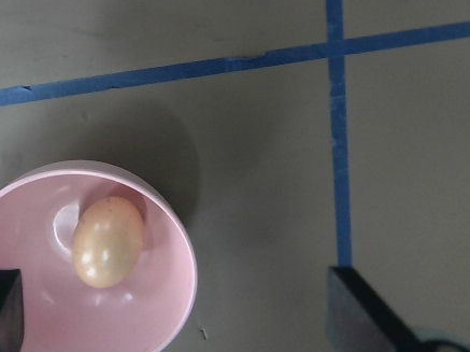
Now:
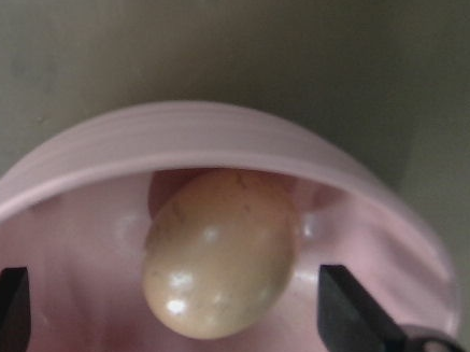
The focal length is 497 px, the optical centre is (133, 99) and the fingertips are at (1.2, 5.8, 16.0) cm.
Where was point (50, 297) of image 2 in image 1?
[32, 285]
